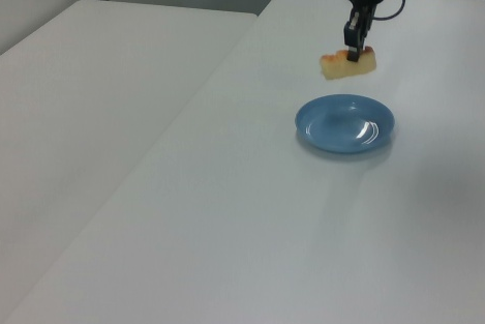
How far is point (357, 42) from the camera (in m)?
1.178
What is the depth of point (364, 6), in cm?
114.1
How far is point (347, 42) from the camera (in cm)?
119.4
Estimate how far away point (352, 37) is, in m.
1.167
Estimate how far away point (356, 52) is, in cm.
122.3
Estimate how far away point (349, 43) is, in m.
1.194
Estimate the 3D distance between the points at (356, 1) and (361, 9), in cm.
1.8
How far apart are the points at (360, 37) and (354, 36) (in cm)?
4.0
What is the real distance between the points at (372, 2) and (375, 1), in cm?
0.6
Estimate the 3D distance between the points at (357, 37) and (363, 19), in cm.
3.8
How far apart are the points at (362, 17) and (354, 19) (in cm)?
1.6
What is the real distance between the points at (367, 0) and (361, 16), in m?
0.031
